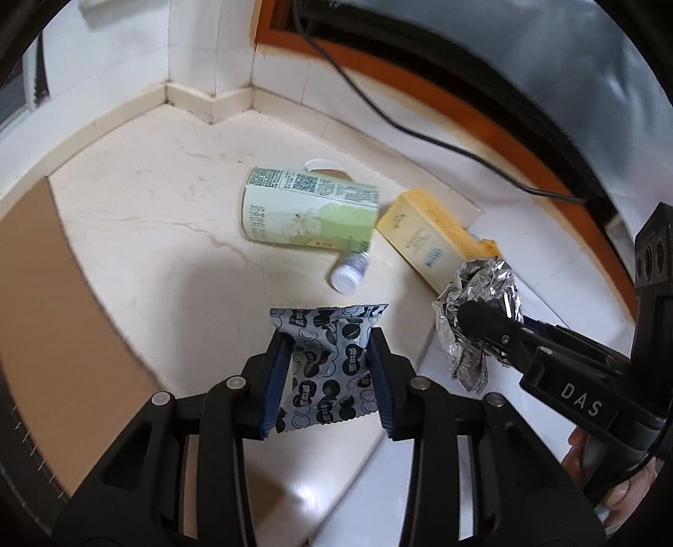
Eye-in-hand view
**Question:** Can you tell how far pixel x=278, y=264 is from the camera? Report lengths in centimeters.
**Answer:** 23.3 centimetres

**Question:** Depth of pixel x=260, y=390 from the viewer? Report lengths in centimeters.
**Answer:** 7.8 centimetres

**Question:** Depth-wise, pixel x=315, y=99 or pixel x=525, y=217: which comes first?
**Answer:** pixel x=525, y=217

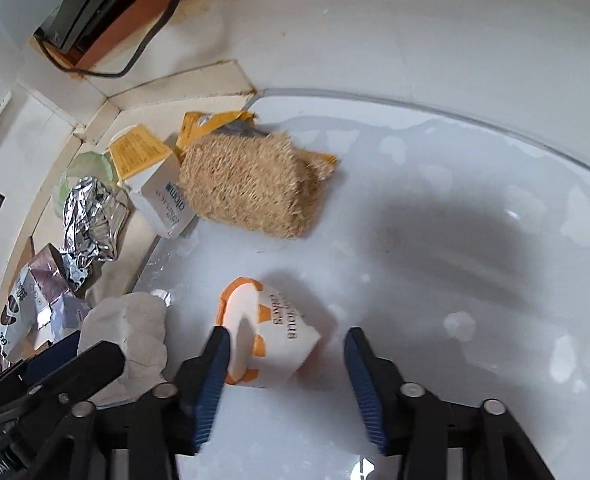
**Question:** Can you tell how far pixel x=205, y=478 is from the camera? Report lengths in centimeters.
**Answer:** 12.3 centimetres

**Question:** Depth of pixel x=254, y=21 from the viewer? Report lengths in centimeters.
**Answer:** 16.9 centimetres

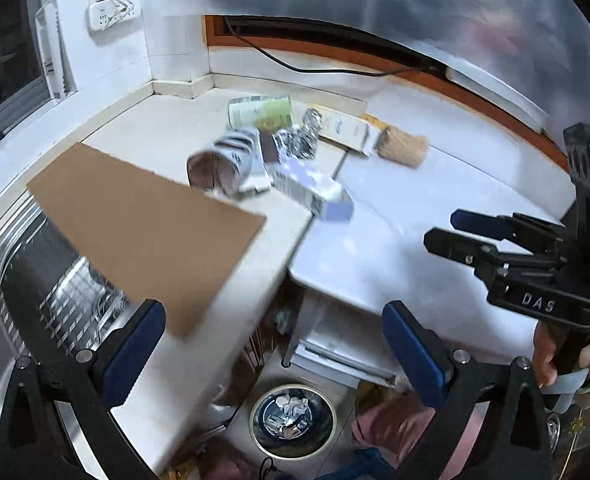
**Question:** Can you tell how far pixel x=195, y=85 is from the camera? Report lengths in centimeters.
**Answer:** 53.1 centimetres

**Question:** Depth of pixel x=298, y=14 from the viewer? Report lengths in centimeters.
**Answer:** 32.0 centimetres

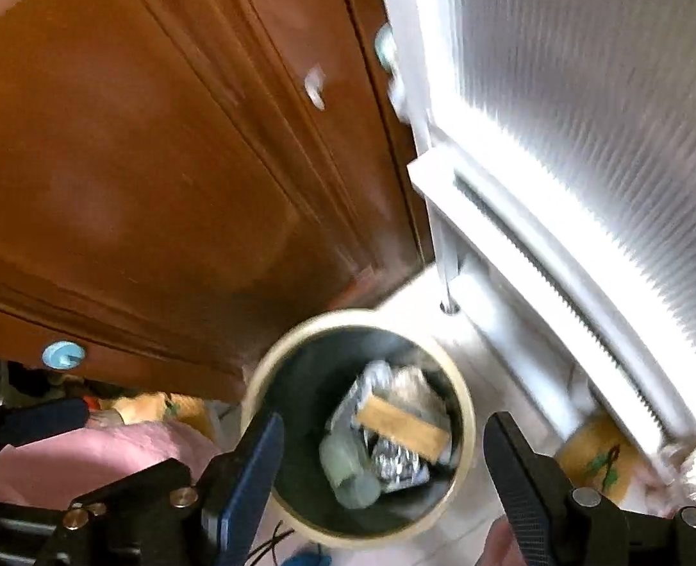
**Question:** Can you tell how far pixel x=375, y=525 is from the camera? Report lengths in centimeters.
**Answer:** 35.8 centimetres

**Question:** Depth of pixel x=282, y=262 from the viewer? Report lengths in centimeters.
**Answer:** 40.4 centimetres

